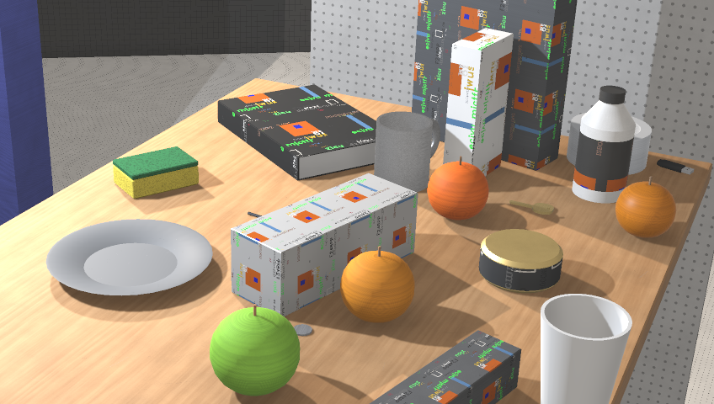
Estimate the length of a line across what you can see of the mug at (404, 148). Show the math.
Real span ~ 6.9 cm
Edge pixels: (376, 141), (431, 156)
Apparent span = sqrt((431 - 376)**2 + (156 - 141)**2) = 57 px
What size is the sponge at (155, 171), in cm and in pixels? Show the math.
Real span ~ 10.2 cm
Edge pixels: (113, 181), (197, 163)
Apparent span = sqrt((197 - 113)**2 + (181 - 163)**2) = 86 px
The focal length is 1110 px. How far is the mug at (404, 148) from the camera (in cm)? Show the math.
Distance = focal length * real span / apparent span = 1110 * 6.9 / 57 = 134.4 cm
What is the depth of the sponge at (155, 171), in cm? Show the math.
Distance = focal length * real span / apparent span = 1110 * 10.2 / 86 = 131.7 cm
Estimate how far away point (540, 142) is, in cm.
141.0
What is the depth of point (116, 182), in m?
1.333
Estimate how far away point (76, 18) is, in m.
3.781
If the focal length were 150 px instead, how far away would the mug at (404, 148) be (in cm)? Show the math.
Distance = focal length * real span / apparent span = 150 * 6.9 / 57 = 18.2 cm
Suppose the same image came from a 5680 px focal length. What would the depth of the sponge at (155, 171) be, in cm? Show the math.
Distance = focal length * real span / apparent span = 5680 * 10.2 / 86 = 673.7 cm
